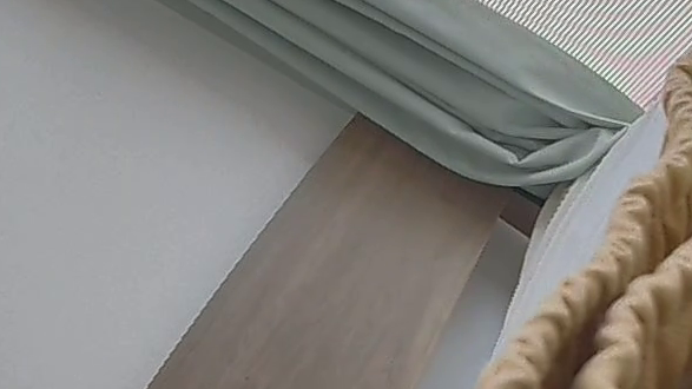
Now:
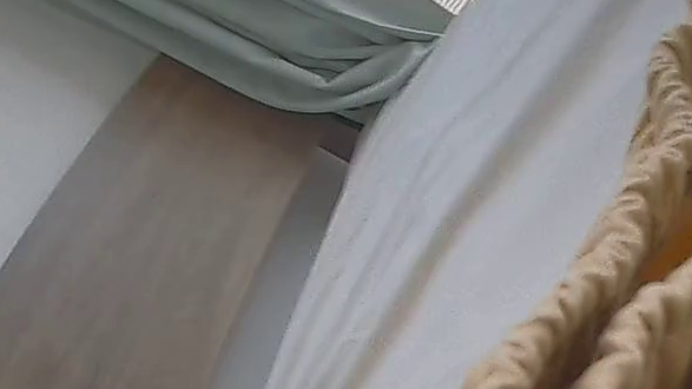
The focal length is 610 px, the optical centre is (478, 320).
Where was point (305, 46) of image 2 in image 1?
[499, 123]
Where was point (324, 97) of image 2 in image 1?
[513, 172]
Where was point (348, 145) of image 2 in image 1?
[529, 219]
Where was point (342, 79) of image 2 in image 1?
[532, 158]
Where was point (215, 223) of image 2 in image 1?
[407, 281]
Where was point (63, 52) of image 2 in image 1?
[266, 103]
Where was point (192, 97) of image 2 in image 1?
[388, 159]
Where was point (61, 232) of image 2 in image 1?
[267, 275]
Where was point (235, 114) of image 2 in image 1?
[426, 179]
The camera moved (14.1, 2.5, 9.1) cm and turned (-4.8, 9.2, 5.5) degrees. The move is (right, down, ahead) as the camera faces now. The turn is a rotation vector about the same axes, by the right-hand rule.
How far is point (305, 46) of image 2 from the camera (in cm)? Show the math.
Same point in image 1: (499, 123)
Lens distortion: too large to triangulate
Estimated depth ~ 107.8 cm
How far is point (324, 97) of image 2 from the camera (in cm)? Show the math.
Same point in image 1: (513, 172)
Lens distortion: too large to triangulate
Estimated depth ~ 112.8 cm
